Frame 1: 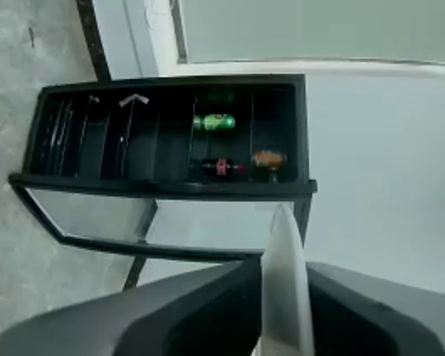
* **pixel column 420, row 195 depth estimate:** 4.9 feet
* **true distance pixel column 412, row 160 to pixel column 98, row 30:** 6.3 feet
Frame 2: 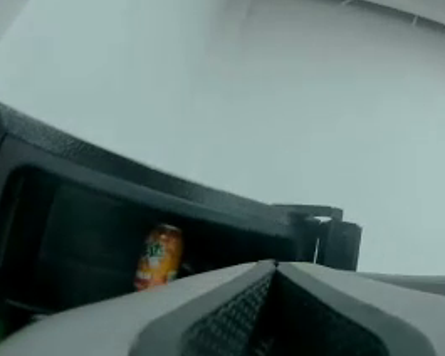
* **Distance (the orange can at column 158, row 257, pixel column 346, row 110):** 4.6 feet
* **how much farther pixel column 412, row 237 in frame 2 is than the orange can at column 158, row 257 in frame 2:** 2.7 feet
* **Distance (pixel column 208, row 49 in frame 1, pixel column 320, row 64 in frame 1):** 2.0 feet
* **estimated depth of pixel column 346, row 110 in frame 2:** 4.5 feet
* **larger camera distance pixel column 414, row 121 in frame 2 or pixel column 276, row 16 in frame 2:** pixel column 276, row 16 in frame 2
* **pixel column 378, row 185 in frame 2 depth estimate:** 4.2 feet
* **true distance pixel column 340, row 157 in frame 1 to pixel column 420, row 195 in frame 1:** 2.6 feet
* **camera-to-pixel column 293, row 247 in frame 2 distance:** 1.0 feet
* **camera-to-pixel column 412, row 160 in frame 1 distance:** 4.3 feet
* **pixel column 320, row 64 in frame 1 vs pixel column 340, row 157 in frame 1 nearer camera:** pixel column 320, row 64 in frame 1
